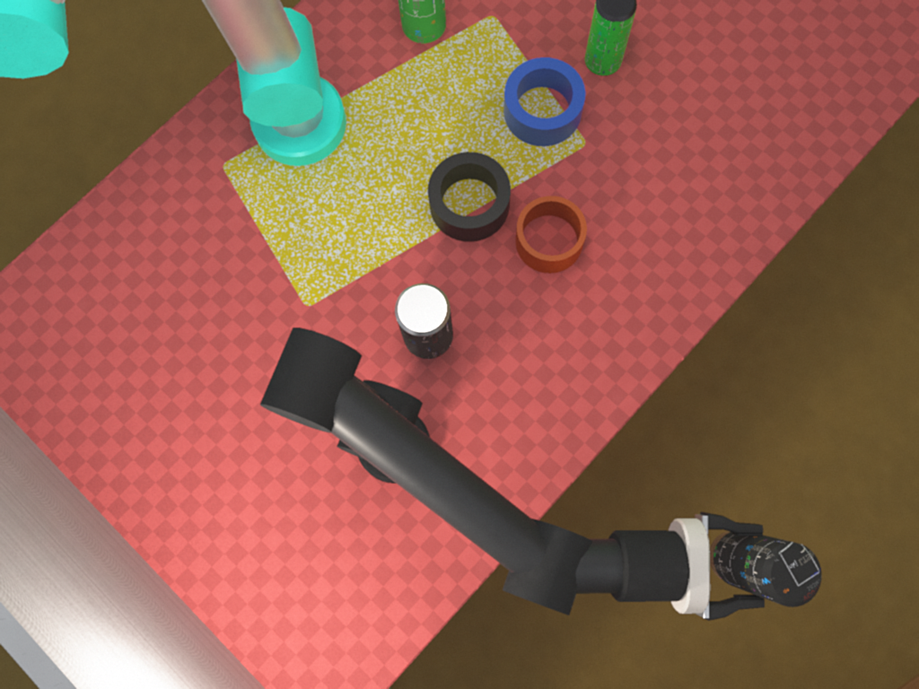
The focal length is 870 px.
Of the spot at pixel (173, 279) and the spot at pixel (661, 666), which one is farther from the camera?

The spot at pixel (661, 666).

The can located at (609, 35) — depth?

114.9 cm.

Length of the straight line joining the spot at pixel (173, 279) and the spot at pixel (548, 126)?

54.7 cm.

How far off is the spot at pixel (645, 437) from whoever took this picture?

178.2 cm.

